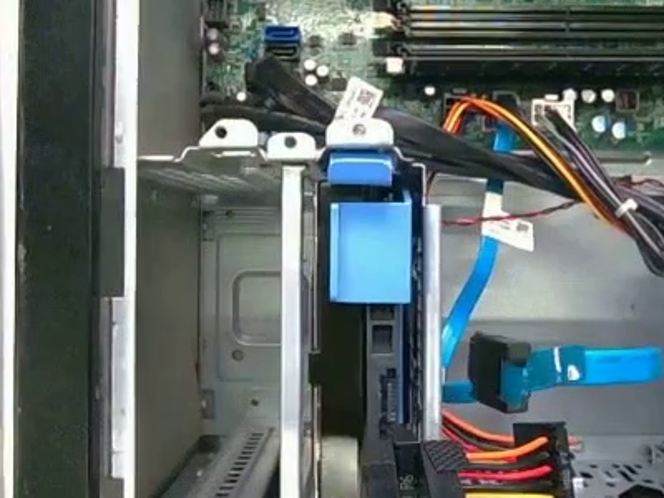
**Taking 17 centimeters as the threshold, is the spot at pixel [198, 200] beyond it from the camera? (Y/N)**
Y.

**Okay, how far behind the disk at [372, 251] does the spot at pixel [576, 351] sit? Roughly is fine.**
3 centimeters.

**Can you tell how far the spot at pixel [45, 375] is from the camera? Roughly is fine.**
16 centimeters.

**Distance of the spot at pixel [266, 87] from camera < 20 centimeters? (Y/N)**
N.

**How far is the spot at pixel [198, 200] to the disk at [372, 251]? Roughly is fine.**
17 centimeters.

